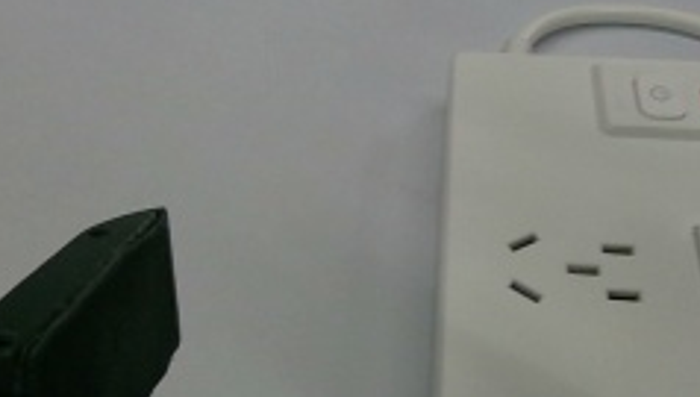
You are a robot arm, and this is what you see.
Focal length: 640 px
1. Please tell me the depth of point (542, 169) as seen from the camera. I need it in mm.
Close to 173 millimetres.
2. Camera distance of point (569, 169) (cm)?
Maybe 17 centimetres.
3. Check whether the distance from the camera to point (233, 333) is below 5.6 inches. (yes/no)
no
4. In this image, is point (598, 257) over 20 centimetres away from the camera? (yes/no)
no
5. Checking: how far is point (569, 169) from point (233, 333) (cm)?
Estimated: 10 centimetres.
